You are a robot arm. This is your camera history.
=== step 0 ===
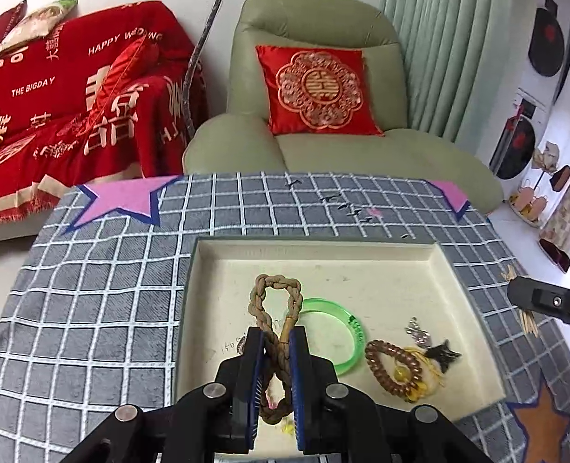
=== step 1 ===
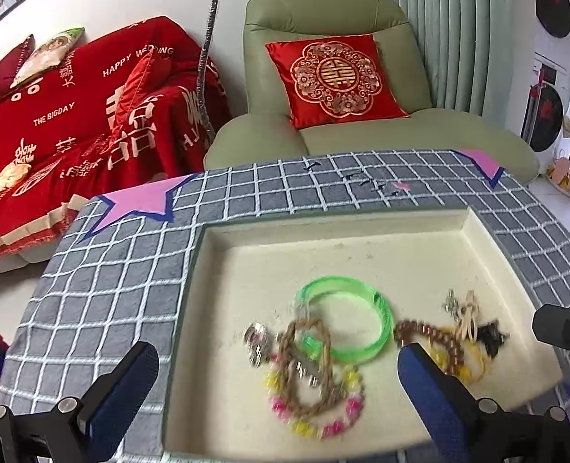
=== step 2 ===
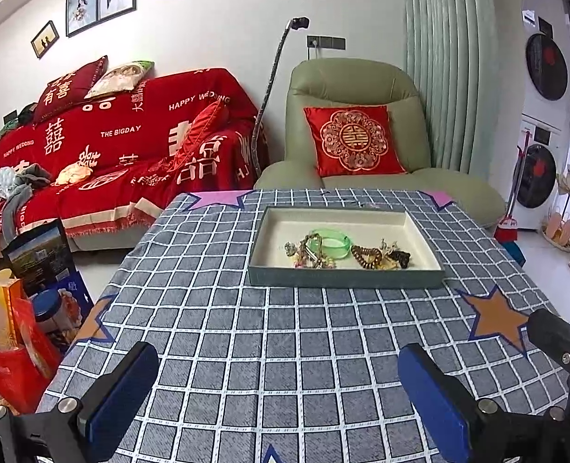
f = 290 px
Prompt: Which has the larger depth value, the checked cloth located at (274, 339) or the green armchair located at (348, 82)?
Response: The green armchair

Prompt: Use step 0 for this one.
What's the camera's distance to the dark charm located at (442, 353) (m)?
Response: 0.229 m

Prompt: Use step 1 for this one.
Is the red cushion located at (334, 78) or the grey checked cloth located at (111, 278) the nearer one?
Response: The grey checked cloth

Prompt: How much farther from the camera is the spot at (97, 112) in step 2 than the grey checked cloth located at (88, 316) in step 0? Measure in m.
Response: 1.275 m

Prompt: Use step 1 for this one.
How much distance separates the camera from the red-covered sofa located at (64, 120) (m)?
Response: 1.089 m

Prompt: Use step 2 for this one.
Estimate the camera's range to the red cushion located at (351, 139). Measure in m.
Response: 1.220 m

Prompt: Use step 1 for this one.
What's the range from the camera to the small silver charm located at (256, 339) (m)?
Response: 0.200 m

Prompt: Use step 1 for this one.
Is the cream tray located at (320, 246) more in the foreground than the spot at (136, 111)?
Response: Yes

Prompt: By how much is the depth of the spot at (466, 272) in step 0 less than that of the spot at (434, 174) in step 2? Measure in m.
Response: 0.814 m

